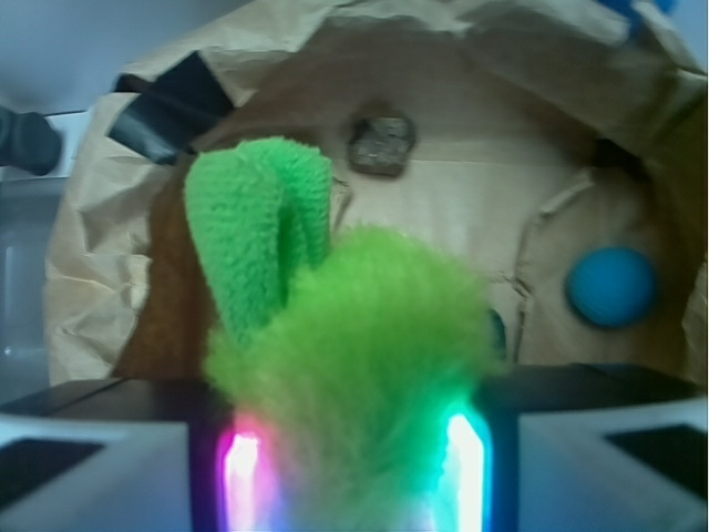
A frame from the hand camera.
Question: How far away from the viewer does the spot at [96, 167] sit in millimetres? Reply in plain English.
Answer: Maybe 108 millimetres.

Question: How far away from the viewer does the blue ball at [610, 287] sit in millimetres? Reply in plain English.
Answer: Maybe 172 millimetres.

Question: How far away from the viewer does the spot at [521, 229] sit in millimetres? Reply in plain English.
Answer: Maybe 203 millimetres.

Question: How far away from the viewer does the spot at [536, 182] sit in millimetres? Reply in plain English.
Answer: Maybe 203 millimetres.

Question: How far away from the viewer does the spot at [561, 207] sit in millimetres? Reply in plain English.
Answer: Maybe 200 millimetres.

